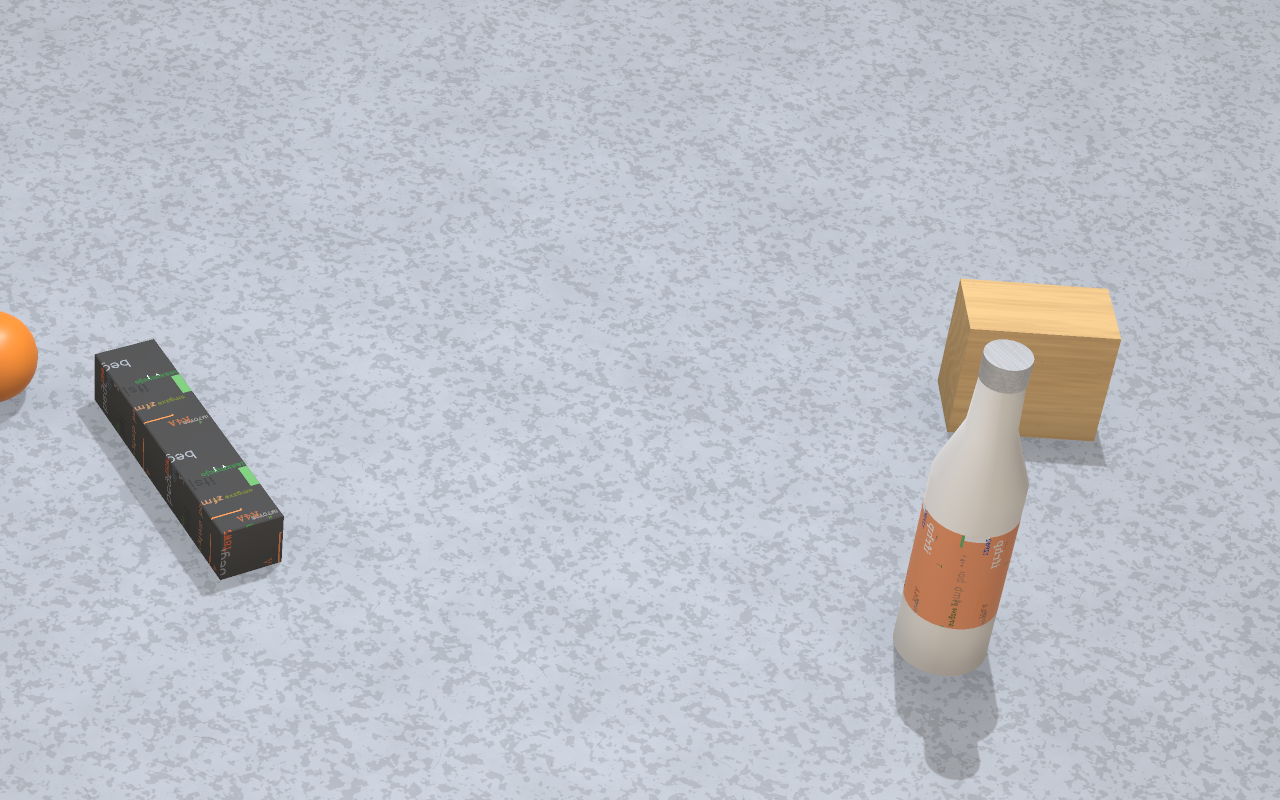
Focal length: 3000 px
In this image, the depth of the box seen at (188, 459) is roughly 1.9 m.
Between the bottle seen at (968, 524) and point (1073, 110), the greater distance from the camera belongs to point (1073, 110).
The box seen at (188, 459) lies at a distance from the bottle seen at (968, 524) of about 0.5 m.
